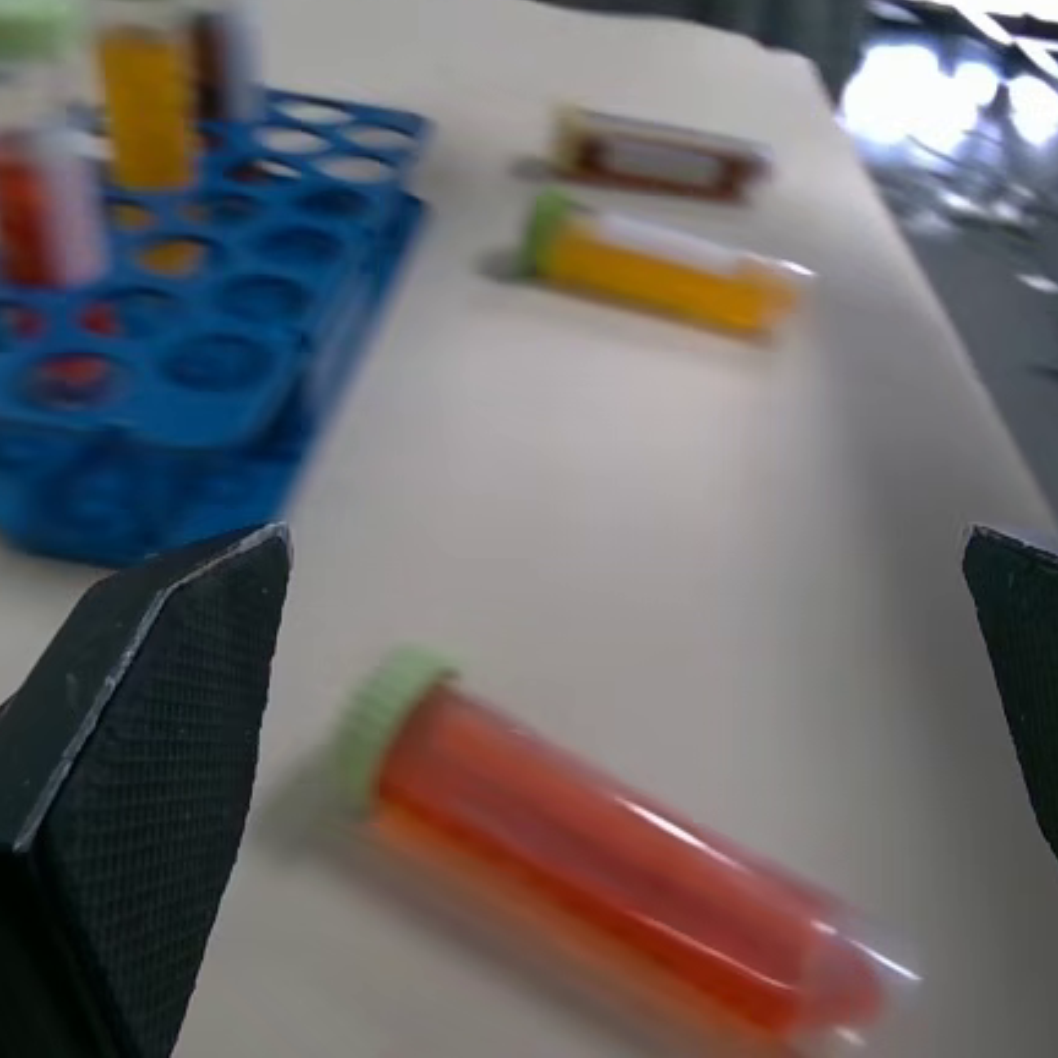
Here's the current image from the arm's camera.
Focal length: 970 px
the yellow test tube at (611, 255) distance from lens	15.3 in
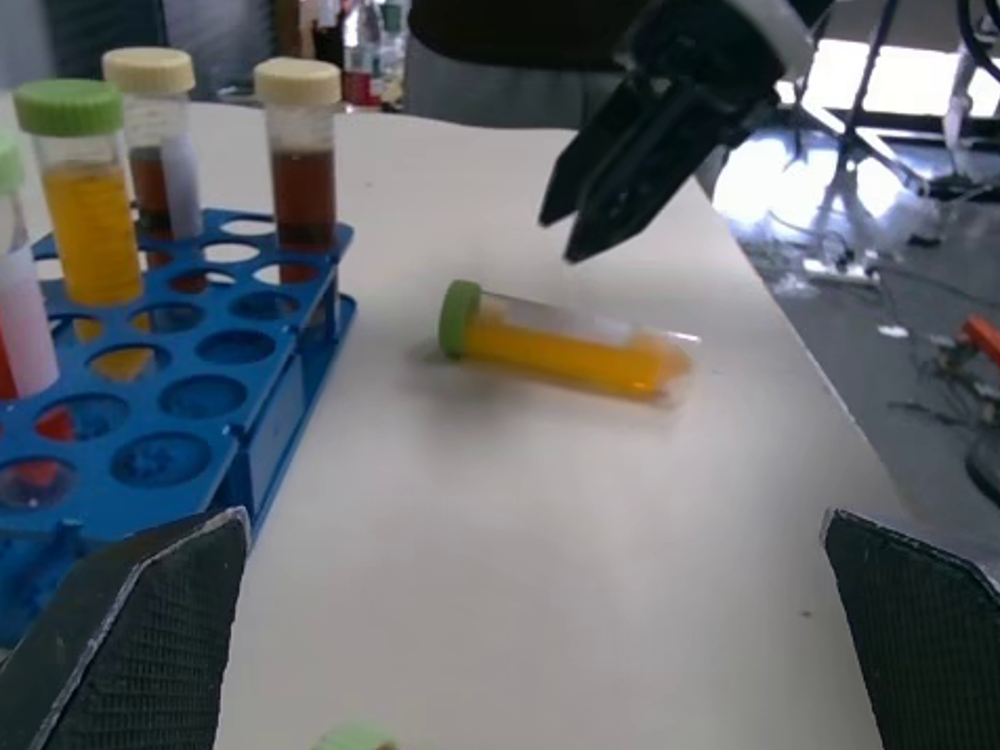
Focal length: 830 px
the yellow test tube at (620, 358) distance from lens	14.5 in
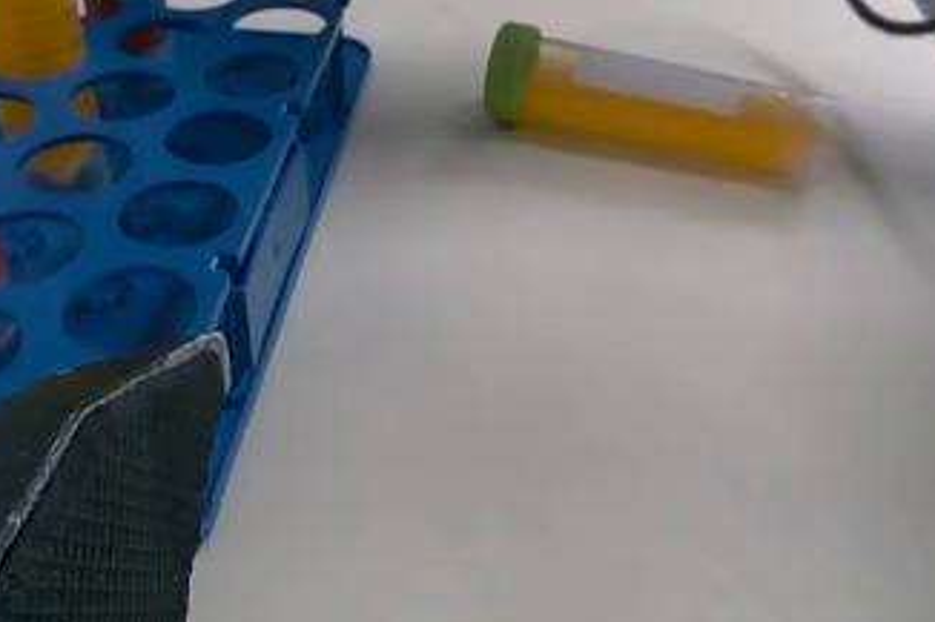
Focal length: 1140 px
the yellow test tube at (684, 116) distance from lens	14.7 in
